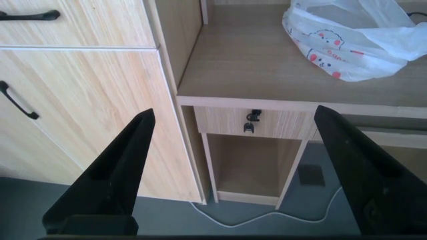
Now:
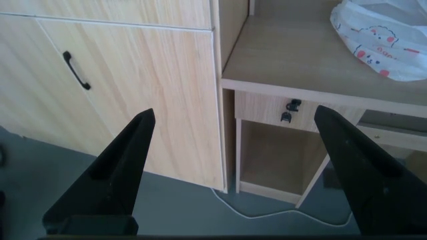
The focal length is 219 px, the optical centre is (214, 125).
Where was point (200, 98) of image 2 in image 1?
[159, 117]
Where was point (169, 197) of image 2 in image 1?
[146, 217]
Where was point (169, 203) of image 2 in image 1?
[147, 224]
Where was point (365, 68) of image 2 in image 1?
[319, 71]
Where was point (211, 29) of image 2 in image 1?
[155, 48]
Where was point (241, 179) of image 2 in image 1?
[218, 189]
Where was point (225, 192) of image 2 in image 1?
[204, 203]
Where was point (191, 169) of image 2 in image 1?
[165, 186]
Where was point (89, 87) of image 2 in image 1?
[36, 116]
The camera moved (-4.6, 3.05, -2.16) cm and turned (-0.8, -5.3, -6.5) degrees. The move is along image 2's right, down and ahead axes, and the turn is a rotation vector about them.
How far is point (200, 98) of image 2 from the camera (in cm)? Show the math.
Match in image 1: (159, 117)
Lens distortion: small
With the camera's turn undone = (159, 117) rotated by (0.8, 5.3, 6.5) degrees = (181, 109)
Shift in x = 181 − 200 = -19 px
Pixels from centre = 181 − 214 = -33 px
Depth = (focal length × move right − pixels from centre × move ahead) ÷ shift = (219 × (-4.6) − (-33) × (-2.16)) ÷ (-19) = (-1007.4 − 71.28) ÷ (-19) = -1078.68 ÷ (-19) = 56.8 cm
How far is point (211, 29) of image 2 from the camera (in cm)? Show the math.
Match in image 1: (155, 48)
Lens distortion: small
With the camera's turn undone = (155, 48) rotated by (0.8, 5.3, 6.5) degrees = (185, 41)
Shift in x = 185 − 211 = -26 px
Pixels from centre = 185 − 214 = -29 px
Depth = (focal length × move right − pixels from centre × move ahead) ÷ shift = (219 × (-4.6) − (-29) × (-2.16)) ÷ (-26) = (-1007.4 − 62.64) ÷ (-26) = -1070.04 ÷ (-26) = 41.2 cm
